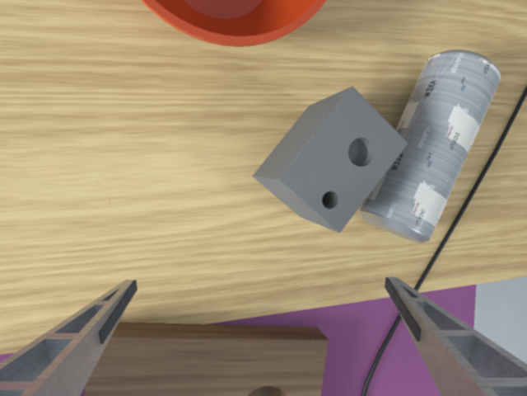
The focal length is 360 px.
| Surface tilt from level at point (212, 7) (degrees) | 0° |
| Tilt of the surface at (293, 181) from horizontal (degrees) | 0° |
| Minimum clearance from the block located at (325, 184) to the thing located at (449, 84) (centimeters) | 1.6 centimetres |
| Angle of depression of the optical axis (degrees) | 75° |
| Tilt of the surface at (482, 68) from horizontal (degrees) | 10° |
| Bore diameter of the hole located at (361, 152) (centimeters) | 1.7 centimetres |
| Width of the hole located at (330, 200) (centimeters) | 1.0 centimetres |
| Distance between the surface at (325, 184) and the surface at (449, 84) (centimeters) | 12.2 centimetres |
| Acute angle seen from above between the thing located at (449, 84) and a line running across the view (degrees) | 65° |
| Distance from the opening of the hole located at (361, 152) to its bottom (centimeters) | 0.7 centimetres |
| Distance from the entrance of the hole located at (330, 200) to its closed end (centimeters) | 1.9 centimetres |
